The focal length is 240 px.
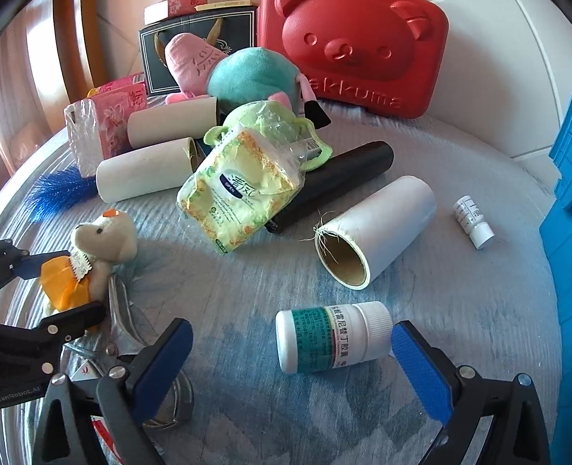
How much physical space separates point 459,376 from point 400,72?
373 mm

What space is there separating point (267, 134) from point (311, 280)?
10.7 cm

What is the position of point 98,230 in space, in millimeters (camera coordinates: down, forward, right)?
(-5, 134, -134)

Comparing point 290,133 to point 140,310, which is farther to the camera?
point 290,133

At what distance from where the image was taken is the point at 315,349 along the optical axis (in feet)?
0.338

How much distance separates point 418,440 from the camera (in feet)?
0.290

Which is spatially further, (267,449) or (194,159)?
(194,159)

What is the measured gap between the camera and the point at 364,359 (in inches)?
4.29

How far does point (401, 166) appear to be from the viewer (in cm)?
26.0

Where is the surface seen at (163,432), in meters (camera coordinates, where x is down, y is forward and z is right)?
(0.114, 0.090, -0.073)

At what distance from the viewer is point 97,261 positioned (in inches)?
5.00

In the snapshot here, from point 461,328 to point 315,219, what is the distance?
0.486 ft

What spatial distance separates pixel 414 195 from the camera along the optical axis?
0.521 feet

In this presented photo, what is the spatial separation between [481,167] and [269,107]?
363 millimetres

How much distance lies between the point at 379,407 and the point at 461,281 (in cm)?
12.6

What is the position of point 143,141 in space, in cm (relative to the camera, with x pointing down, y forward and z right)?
(-10.1, 21.4, -15.2)

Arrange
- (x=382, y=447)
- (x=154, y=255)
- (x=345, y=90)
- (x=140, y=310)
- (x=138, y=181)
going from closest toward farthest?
(x=382, y=447) → (x=140, y=310) → (x=154, y=255) → (x=138, y=181) → (x=345, y=90)

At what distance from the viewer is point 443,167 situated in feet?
0.896

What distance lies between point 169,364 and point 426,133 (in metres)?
0.452

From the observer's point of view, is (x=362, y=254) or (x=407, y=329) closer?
(x=407, y=329)

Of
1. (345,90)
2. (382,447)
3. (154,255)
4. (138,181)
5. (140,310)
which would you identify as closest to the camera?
(382,447)

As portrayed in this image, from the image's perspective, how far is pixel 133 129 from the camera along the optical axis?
20.3 centimetres

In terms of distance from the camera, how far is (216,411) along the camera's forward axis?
10.4 cm
